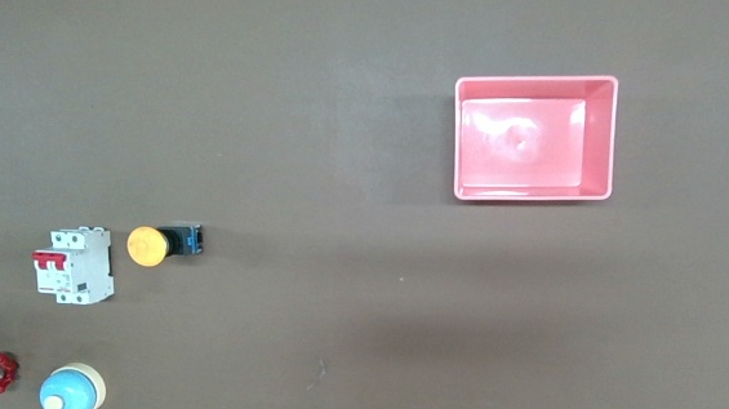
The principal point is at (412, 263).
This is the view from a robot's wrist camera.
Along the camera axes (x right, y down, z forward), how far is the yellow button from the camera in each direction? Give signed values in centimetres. (-25.6, -2.1, 47.8)
